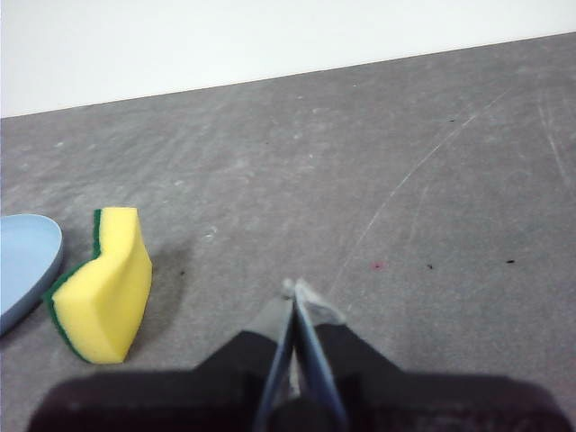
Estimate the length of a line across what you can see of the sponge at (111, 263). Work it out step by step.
True size: about 10.7 cm
Endpoints: (73, 350), (136, 210)
Size in the image = sqrt((136 - 73)^2 + (350 - 210)^2) = 154 px
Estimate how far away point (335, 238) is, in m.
0.338
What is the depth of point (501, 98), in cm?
50.1
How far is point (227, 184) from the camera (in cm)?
45.0
